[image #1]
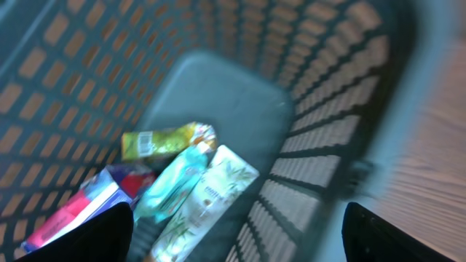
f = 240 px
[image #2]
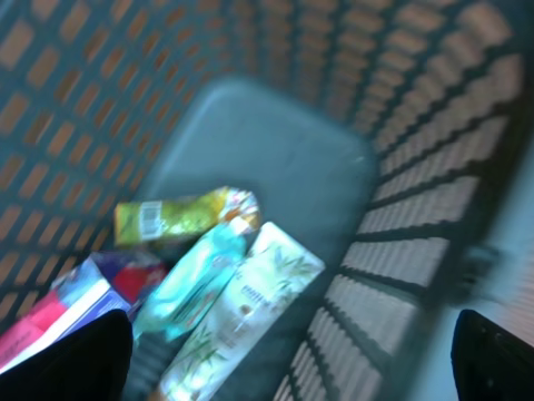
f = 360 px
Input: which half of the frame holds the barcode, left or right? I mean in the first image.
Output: left
